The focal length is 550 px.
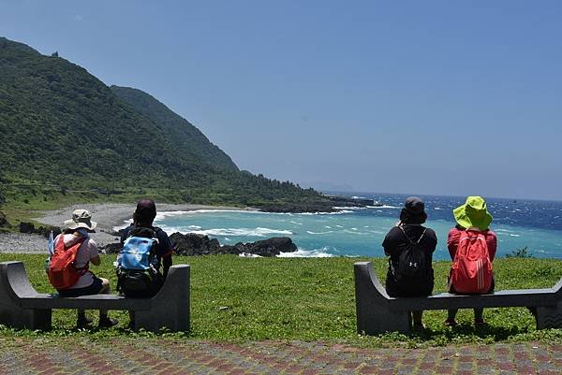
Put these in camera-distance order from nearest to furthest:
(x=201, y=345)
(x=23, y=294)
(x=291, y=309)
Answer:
(x=201, y=345), (x=23, y=294), (x=291, y=309)

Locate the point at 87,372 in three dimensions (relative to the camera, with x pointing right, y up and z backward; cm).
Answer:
(-203, -194, -575)

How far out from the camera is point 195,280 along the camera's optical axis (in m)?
15.9

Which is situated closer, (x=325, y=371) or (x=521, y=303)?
(x=325, y=371)

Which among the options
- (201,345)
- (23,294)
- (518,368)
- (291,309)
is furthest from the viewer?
(291,309)

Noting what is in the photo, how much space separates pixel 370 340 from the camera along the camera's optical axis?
6.87 metres

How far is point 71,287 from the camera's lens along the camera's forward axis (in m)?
7.86

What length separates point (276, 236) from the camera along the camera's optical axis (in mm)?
76438

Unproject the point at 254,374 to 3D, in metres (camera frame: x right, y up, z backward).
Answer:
(-0.27, -1.88, -5.49)

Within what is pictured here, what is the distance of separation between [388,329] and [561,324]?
2.22 meters

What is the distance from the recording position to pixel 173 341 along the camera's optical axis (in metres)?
7.02

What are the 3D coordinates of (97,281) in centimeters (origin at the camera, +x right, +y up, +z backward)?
(-274, -140, -822)

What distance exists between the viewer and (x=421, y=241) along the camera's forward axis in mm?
7180

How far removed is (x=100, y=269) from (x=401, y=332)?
1319 centimetres

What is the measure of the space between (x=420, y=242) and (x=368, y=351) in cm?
168

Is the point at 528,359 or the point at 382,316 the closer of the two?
the point at 528,359

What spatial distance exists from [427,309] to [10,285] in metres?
5.99

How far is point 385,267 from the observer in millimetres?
18141

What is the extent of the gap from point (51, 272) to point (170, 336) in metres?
1.97

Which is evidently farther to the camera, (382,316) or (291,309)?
(291,309)

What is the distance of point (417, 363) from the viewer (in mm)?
5586

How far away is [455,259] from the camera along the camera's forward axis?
24.0ft

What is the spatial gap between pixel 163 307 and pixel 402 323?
319cm
